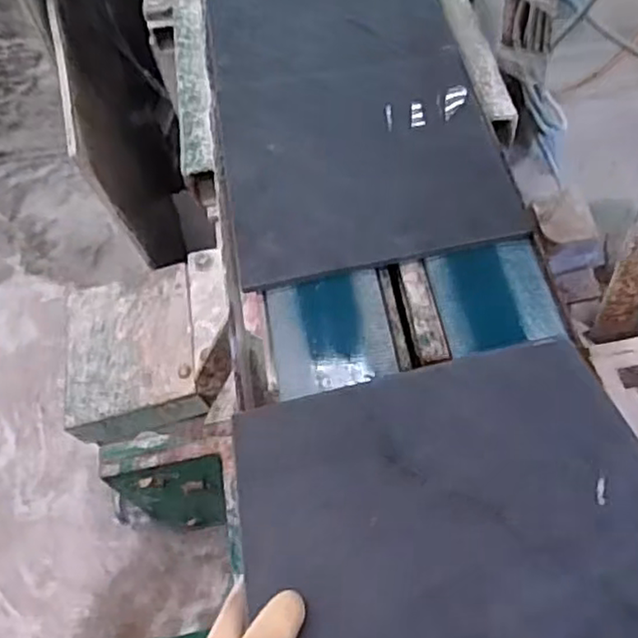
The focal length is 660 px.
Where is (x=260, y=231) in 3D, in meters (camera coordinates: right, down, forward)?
(-0.055, -0.089, 0.717)

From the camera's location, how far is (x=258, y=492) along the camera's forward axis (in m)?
0.496

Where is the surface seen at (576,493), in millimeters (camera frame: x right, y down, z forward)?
(181, 122, 433)

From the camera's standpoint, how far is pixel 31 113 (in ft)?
6.407

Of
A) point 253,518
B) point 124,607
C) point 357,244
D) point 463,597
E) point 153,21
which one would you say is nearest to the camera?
point 463,597

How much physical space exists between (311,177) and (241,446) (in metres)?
0.338

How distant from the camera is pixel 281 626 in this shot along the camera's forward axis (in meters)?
0.401

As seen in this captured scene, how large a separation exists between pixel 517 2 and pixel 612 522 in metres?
0.637

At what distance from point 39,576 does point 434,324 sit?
106.9 cm

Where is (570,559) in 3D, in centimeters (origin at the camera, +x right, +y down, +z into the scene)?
(16.6, 15.9, 40.5)

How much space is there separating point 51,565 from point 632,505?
1241mm

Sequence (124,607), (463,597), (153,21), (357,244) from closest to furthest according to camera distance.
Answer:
(463,597) → (357,244) → (153,21) → (124,607)

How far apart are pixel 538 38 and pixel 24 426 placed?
128.7 cm

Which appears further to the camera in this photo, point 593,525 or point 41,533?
point 41,533

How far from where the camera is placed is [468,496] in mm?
456

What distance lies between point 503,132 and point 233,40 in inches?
13.95

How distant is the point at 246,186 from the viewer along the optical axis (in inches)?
29.58

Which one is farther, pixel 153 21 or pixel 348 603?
pixel 153 21

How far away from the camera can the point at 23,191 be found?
1862mm

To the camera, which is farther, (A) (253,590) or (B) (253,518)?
(B) (253,518)

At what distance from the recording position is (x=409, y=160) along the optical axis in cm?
74.0

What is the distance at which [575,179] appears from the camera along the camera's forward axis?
1769mm

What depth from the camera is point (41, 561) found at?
135.5 cm
